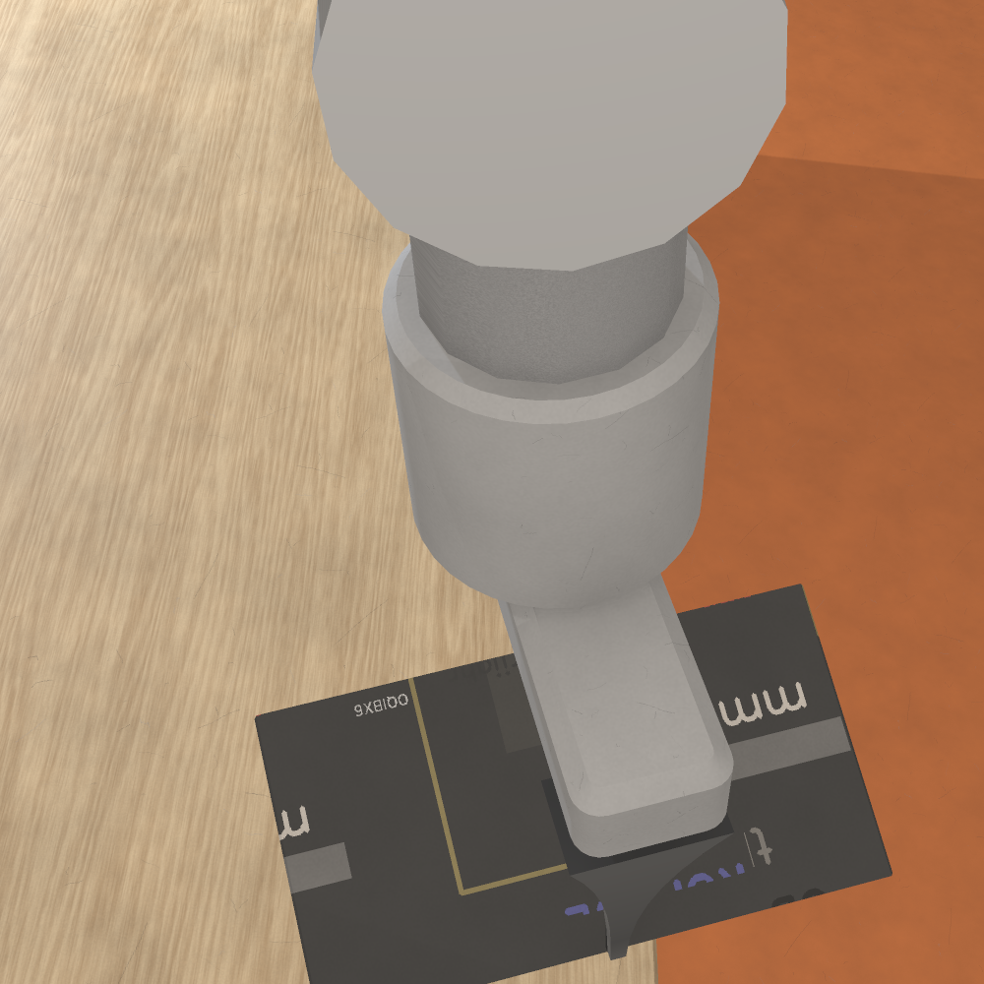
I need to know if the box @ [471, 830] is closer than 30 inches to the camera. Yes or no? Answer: yes
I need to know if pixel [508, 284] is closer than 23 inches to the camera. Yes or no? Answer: yes
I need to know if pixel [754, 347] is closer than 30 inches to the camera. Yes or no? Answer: no
